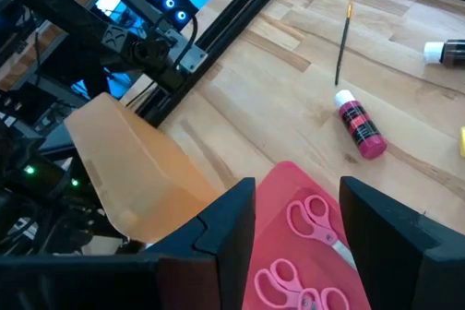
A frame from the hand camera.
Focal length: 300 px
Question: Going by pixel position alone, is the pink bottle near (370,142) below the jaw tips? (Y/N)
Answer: N

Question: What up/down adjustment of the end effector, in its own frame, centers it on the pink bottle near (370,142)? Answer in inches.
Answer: 2.8 inches down

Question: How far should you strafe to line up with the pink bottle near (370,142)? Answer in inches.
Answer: 4.0 inches to the right

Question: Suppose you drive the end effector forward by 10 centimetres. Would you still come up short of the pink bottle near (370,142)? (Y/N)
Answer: Y

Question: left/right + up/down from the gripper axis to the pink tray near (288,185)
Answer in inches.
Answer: 0.2 inches to the right, then 5.4 inches down

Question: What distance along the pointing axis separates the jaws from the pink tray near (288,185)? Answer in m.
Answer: 0.257 metres

